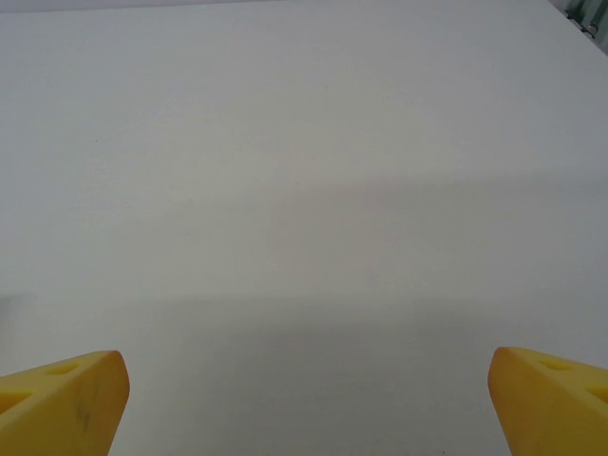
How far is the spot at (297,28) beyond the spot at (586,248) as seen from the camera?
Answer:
The spot at (297,28) sits 6.3 in further back.
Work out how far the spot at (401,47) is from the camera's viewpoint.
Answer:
Somewhere near 11.9 in.
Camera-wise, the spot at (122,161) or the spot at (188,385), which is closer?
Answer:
The spot at (188,385) is closest.
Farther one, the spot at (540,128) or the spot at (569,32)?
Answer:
Farther: the spot at (569,32)
